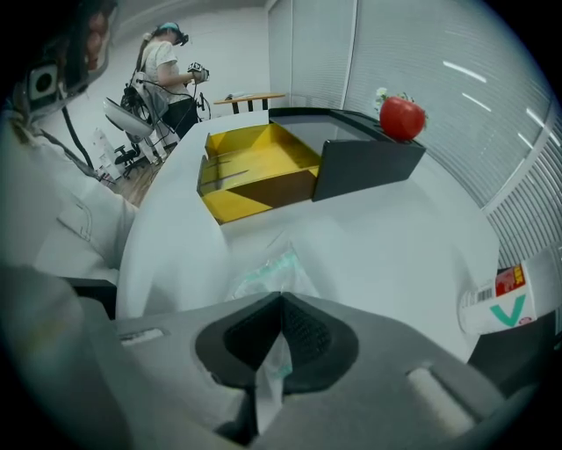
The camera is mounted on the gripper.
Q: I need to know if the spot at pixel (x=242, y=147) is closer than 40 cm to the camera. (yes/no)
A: yes
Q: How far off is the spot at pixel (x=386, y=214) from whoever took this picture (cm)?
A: roughly 16.2 cm
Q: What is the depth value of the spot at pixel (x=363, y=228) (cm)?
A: roughly 14.9 cm
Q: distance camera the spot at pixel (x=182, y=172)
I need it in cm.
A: roughly 22.4 cm
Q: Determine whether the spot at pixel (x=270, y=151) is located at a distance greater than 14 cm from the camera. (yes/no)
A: yes
